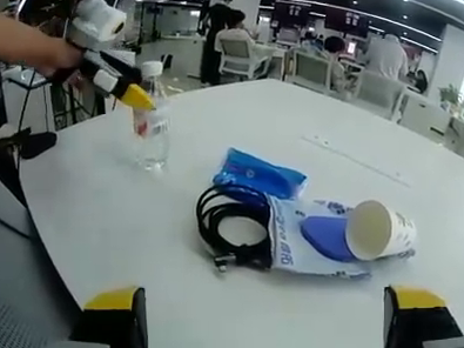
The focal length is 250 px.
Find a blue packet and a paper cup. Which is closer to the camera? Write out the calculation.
Blue packet: at (242, 168), depth ≈ 39.2 cm
Paper cup: at (378, 233), depth ≈ 25.8 cm
Depths: 25.8 < 39.2
Closer to the camera: paper cup
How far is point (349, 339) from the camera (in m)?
0.21
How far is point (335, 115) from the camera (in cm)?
84.1
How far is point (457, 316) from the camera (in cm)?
22.3
